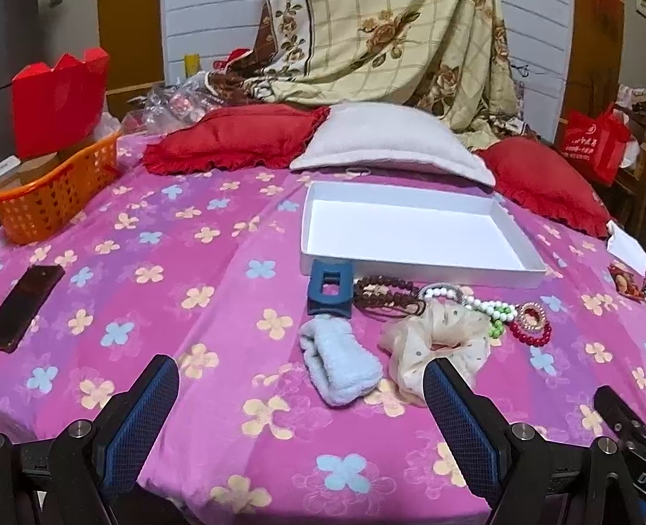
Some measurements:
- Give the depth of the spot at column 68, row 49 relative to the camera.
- Approximately 104.4 cm.
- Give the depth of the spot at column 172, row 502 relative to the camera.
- Approximately 18.9 cm.
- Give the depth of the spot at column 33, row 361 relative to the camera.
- Approximately 25.6 cm.
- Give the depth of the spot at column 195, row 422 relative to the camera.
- Approximately 24.2 cm.
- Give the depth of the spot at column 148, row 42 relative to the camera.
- Approximately 107.5 cm.
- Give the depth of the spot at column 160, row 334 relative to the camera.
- Approximately 31.4 cm.
